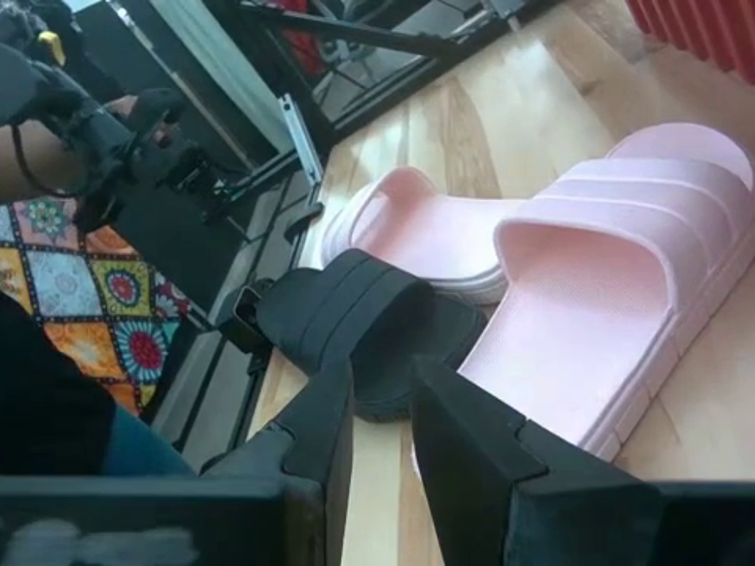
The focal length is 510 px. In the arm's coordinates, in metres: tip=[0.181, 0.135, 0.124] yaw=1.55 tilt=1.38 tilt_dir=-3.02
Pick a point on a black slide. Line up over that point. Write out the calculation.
Black slide: at (357, 312)
Going straight down, the gripper lands: below the image
Offset right in the image ≈ -0.064 m
Offset up in the image ≈ 0.179 m
Image right, in the arm's axes = (cos(yaw), sin(yaw)) = (cos(1.55), sin(1.55)) = (0.021, 1.000)
Image up, in the arm's axes = (-sin(yaw), cos(yaw)) = (-1.000, 0.021)
Move = offset right × image right + offset up × image up = -0.064 × (0.021, 1.000) + 0.179 × (-1.000, 0.021) = (-0.180, -0.060) m
New position = tip + move = (0.181, 0.135) + (-0.180, -0.060) = (0.001, 0.075) m
Length of the move = √((-0.180)² + (-0.060)²) = 0.190 m
Lined up before moving (within 0.02 m)? 0.190 ≥ 0.02, so no
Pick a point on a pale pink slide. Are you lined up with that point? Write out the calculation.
Pale pink slide: at (585, 362)
Going straight down, the gripper lands: below the image
Offset right in the image ≈ 0.039 m
Offset up in the image ≈ 0.091 m
Image right, in the arm's axes = (cos(yaw), sin(yaw)) = (cos(1.55), sin(1.55)) = (0.021, 1.000)
Image up, in the arm's axes = (-sin(yaw), cos(yaw)) = (-1.000, 0.021)
Move = offset right × image right + offset up × image up = 0.039 × (0.021, 1.000) + 0.091 × (-1.000, 0.021) = (-0.090, 0.041) m
New position = tip + move = (0.181, 0.135) + (-0.090, 0.041) = (0.091, 0.176) m
Length of the move = √((-0.090)² + 0.041²) = 0.099 m
Lined up (within 0.02 m)? 0.099 ≥ 0.02, so no
